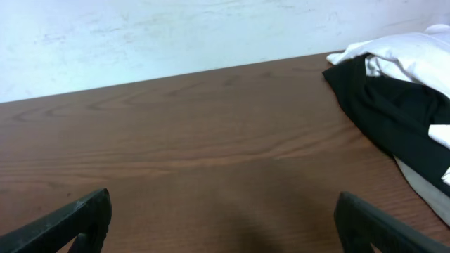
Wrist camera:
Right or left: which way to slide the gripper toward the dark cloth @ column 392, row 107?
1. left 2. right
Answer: 2
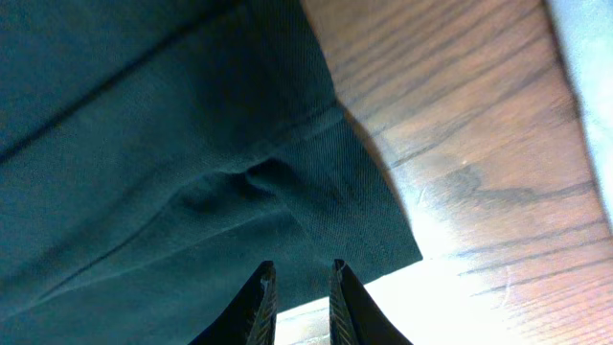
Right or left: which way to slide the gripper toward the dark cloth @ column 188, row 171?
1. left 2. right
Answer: 1
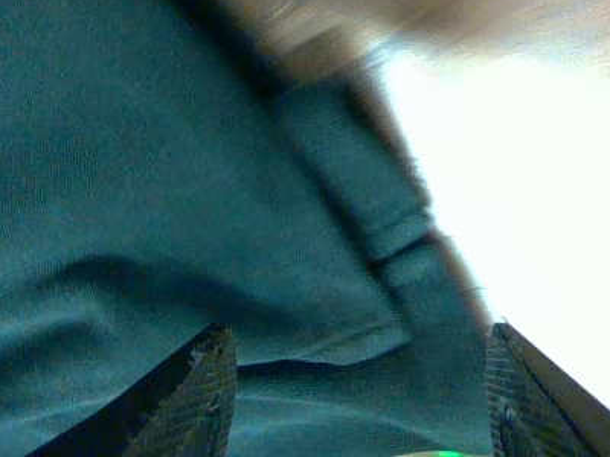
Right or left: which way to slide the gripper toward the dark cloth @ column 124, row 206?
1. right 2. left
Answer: 2
